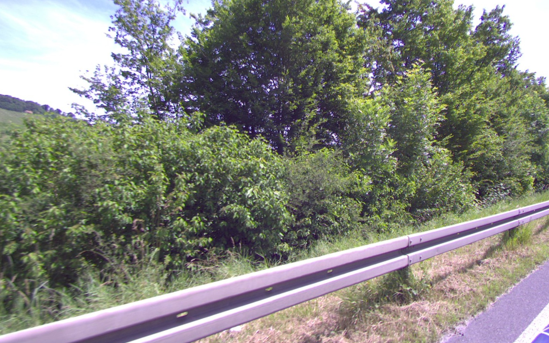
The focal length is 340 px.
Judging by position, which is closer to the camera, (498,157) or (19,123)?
(19,123)

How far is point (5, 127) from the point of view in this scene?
15.7 ft

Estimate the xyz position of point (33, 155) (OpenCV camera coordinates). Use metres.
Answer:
(-3.03, -0.20, 4.34)

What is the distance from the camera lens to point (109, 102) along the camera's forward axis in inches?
371

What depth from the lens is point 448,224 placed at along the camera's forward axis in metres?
8.21

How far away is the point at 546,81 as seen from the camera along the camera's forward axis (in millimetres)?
33492

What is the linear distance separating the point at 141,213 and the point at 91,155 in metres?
0.99

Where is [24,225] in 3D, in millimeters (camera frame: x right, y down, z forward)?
(-3015, 623, 4177)

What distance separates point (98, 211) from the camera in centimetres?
388

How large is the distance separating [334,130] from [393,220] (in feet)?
9.48

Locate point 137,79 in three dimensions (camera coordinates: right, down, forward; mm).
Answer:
(-3948, -2556, 9889)

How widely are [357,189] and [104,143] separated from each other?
5263 mm

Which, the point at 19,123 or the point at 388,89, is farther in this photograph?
the point at 388,89

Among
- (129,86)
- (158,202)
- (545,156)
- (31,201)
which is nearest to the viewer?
(31,201)

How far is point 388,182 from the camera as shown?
9206 mm

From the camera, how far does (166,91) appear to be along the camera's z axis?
405 inches

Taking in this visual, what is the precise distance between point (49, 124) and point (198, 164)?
220 centimetres

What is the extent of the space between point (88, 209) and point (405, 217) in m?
7.02

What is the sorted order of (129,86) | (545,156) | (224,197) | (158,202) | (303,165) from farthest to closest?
(545,156)
(129,86)
(303,165)
(224,197)
(158,202)

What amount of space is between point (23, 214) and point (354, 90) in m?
7.81

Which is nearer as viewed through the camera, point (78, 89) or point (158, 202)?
point (158, 202)

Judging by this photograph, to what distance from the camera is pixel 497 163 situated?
50.3 feet

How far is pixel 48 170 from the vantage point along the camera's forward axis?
14.6 feet
